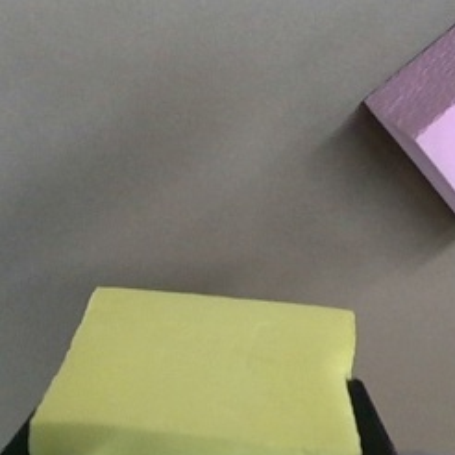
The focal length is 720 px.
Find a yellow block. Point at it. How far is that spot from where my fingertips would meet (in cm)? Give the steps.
Where the fingertips would meet: pixel (209, 407), depth ≈ 16.4 cm
Yellow block: pixel (196, 439), depth ≈ 11.9 cm
Forward = object depth − fingertip depth = 11.9 − 16.4 = -4.5 cm
Right of the fingertips ≈ 0.1 cm
Down from the fingertips ≈ -1.1 cm
Total distance = √(forward² + right² + down²) = √((-4.5)² + 0.1² + (-1.1)²) = 4.6 cm
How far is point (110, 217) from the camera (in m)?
0.260
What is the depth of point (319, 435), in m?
0.123
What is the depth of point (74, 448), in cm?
12.1
